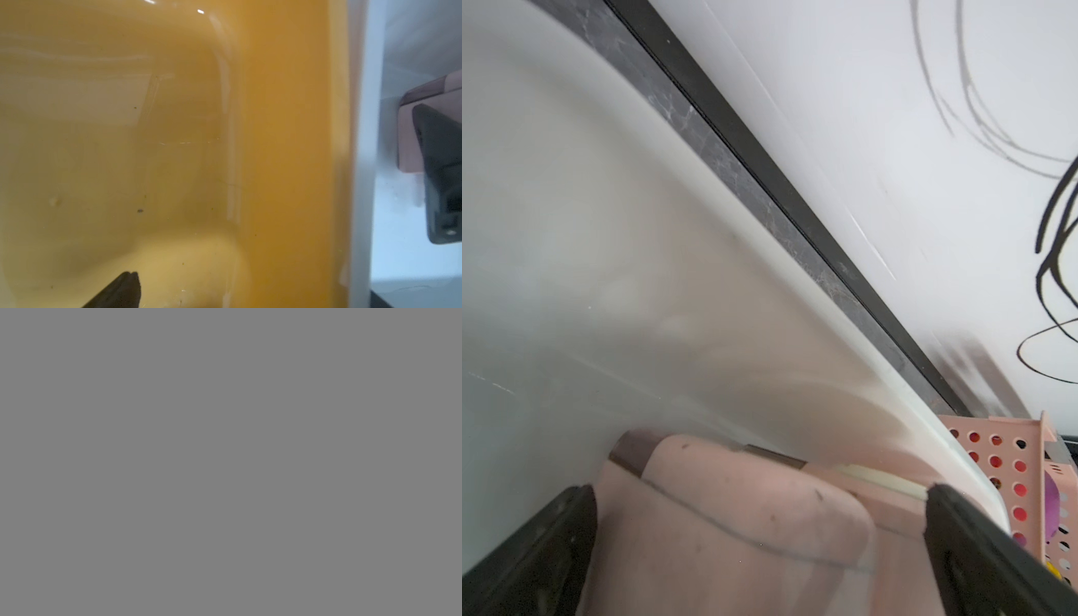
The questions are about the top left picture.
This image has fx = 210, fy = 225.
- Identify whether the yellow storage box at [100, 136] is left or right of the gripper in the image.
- left
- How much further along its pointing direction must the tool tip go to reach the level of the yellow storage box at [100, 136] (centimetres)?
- 4.0 centimetres
